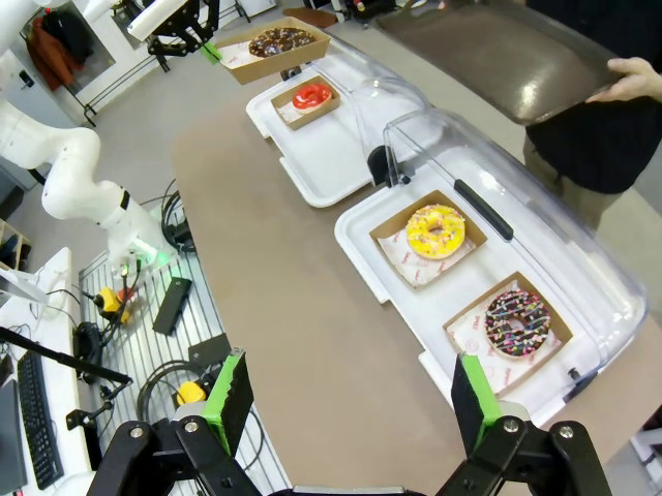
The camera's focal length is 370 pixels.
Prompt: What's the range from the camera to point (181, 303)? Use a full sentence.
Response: From the lens, point (181, 303) is about 87.4 cm away.

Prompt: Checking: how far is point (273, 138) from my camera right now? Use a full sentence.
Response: In this image, the depth of point (273, 138) is roughly 81.7 cm.

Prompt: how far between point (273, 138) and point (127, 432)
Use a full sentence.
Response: As the crow flies, point (273, 138) to point (127, 432) is 79.5 cm.

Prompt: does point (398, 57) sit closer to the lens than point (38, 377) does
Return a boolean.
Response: false

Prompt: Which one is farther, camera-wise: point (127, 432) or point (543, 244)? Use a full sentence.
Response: Of point (127, 432) and point (543, 244), the one with the larger depth is point (543, 244).

